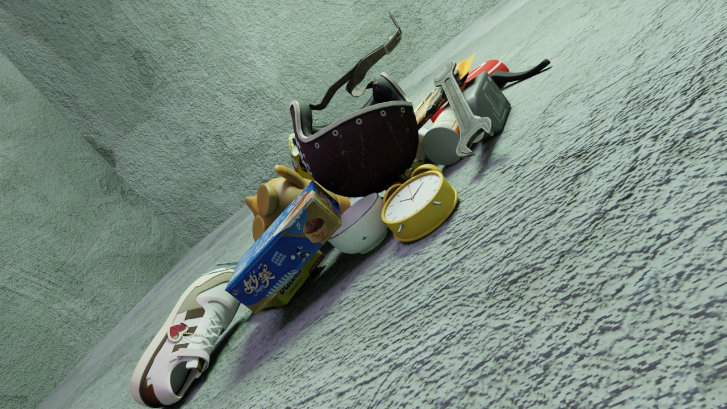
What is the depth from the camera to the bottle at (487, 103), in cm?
90.6
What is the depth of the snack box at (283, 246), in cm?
87.7
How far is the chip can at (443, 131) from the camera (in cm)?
98.8
